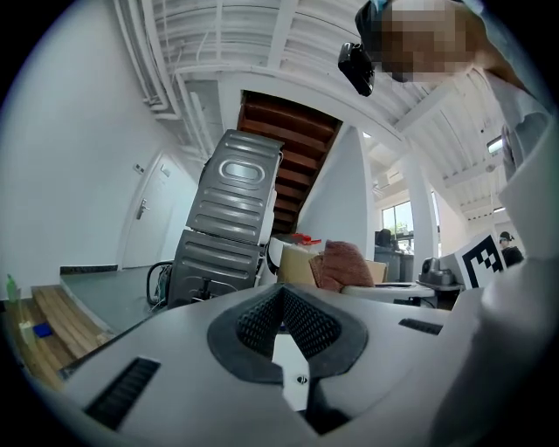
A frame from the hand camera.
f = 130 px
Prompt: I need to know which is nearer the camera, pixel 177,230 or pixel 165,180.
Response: pixel 165,180

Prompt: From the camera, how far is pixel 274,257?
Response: 4.8 ft

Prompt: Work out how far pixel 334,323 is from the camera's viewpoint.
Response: 0.2 ft

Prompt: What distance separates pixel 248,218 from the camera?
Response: 2.7 ft

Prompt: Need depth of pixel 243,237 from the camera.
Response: 2.6 ft

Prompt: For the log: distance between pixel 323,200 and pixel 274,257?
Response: 3.4 ft

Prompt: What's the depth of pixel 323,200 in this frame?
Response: 6.0 ft

